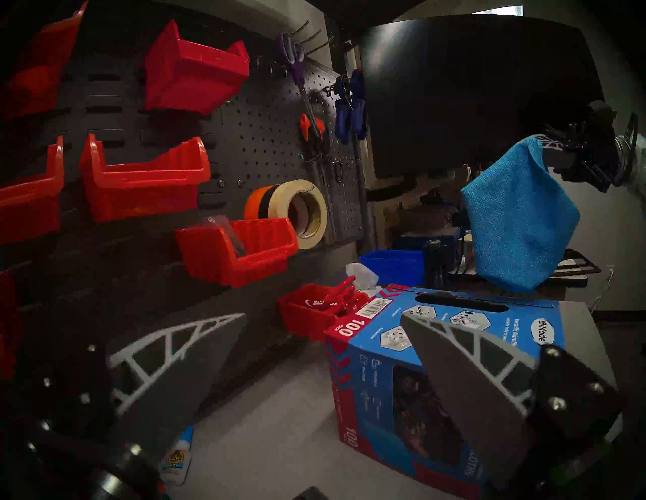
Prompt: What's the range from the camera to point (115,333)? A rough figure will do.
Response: Point (115,333) sits about 29cm away.

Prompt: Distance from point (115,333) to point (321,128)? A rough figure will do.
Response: ~58cm

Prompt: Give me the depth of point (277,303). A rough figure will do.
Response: About 48cm from the camera.

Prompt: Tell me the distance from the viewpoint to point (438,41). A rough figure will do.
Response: 46cm from the camera.

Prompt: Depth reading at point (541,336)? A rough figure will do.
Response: Point (541,336) sits about 20cm away.

